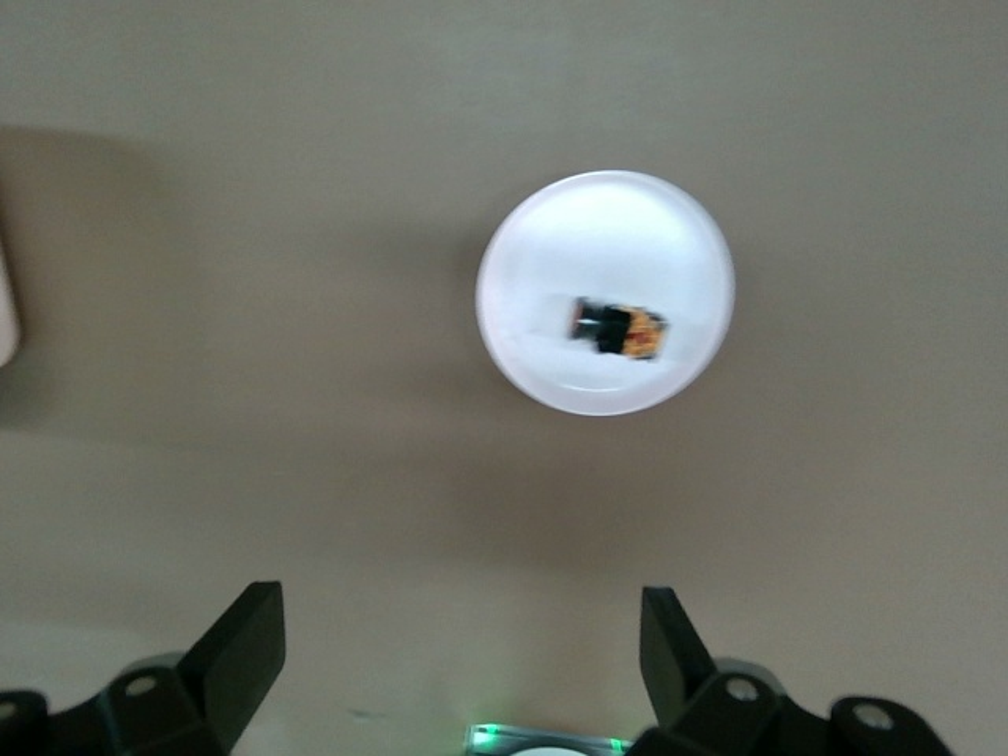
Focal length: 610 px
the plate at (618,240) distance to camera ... 44.6cm.
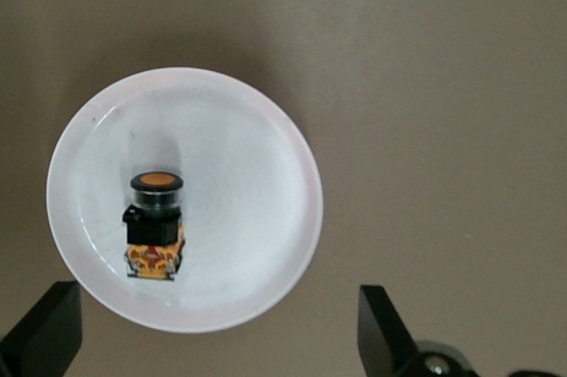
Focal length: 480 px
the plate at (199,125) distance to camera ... 31.8cm.
